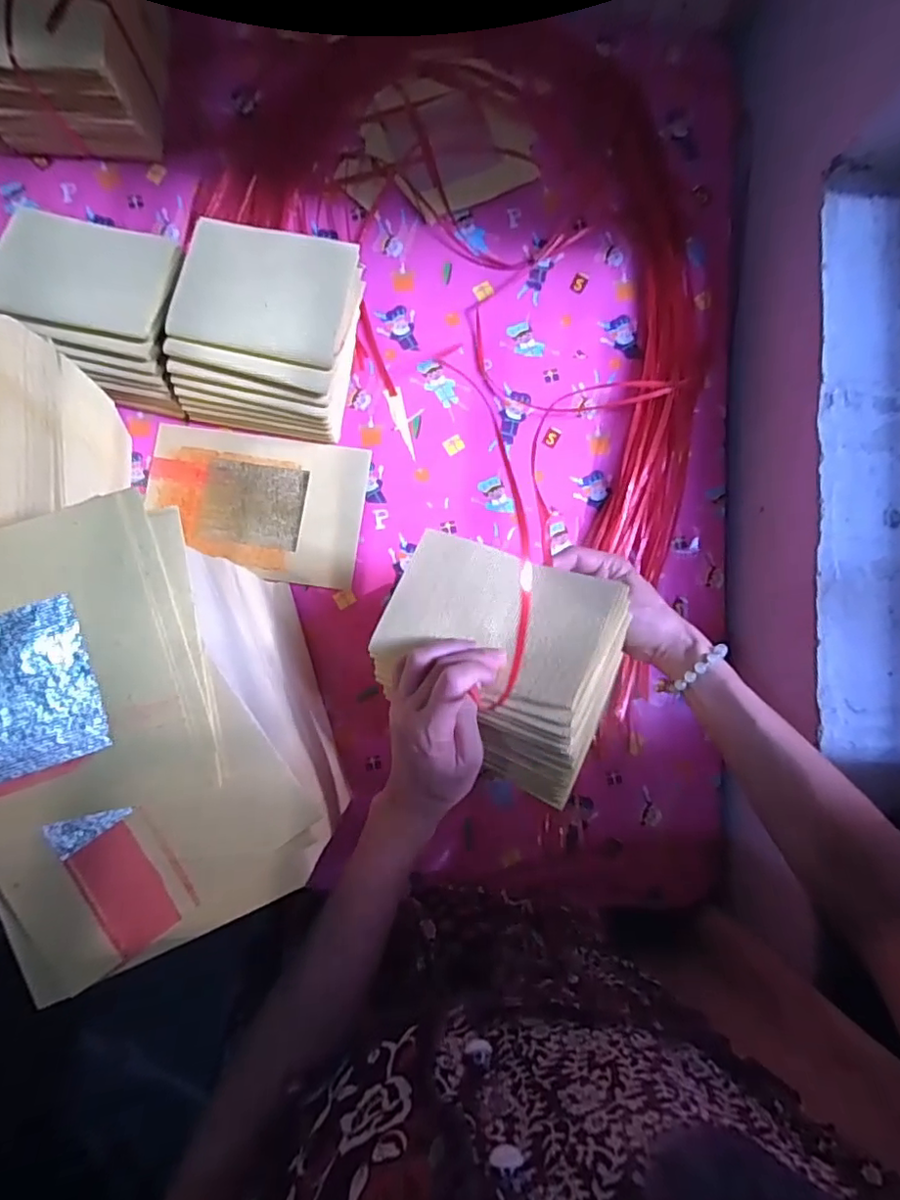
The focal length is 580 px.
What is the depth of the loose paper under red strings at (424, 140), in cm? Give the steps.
Endpoints: (334, 171), (539, 171)
Actual span ≈ 22.6 cm
Apparent span = 539 - 334 = 205 px
Depth = focal length * actual span / apparent span = 580 * 22.6 / 205 = 63.9 cm
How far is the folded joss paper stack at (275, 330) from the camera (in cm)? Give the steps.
Endpoints: (278, 231), (244, 431)
Actual span ≈ 20.2 cm
Apparent span = sqrt((278 - 244)^2 + (431 - 231)^2) = 203 px
Depth = focal length * actual span / apparent span = 580 * 20.2 / 203 = 57.7 cm
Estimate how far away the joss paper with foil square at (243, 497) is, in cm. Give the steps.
Endpoints: (146, 488), (362, 523)
Actual span ≈ 23.1 cm
Apparent span = sqrt((362 - 146)^2 + (523 - 488)^2) = 219 px
Depth = focal length * actual span / apparent span = 580 * 23.1 / 219 = 61.2 cm
